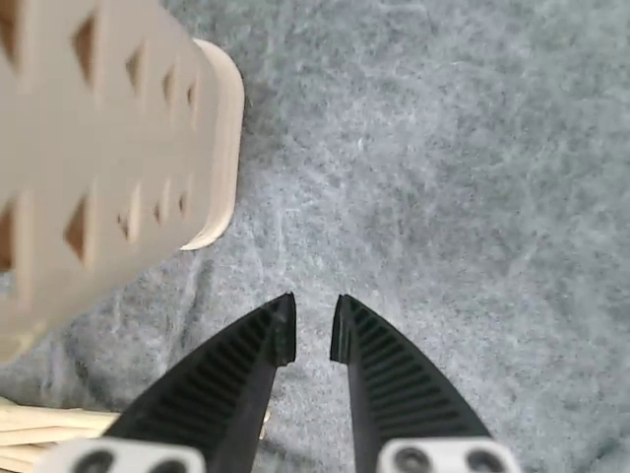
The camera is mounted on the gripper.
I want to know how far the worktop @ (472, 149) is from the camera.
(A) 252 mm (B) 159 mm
(B) 159 mm

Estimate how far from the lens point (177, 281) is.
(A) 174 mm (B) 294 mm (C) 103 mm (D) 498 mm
(A) 174 mm

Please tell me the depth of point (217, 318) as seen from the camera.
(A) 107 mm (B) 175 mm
(B) 175 mm

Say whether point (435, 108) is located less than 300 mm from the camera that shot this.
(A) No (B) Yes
(B) Yes

